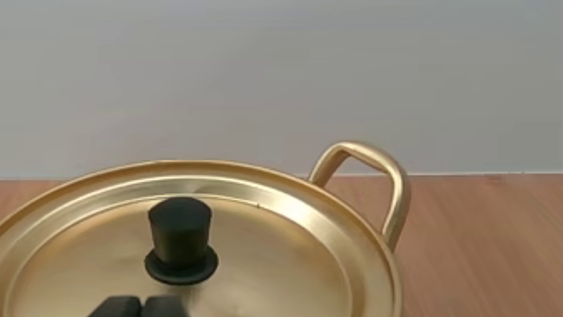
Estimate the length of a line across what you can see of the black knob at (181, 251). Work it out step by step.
Real size ~ 3.2 cm
Edges: (181, 197), (181, 284)
Size in the image = 284 - 197 = 87 px
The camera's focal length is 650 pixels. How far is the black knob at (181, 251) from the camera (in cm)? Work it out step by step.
Depth = focal length * real size / size in the image = 650 * 3.2 / 87 = 23.9 cm
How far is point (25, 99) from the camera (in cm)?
42.0
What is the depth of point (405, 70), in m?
0.412
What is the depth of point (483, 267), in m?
0.360
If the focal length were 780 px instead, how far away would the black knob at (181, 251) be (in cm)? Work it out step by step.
Depth = focal length * real size / size in the image = 780 * 3.2 / 87 = 28.7 cm
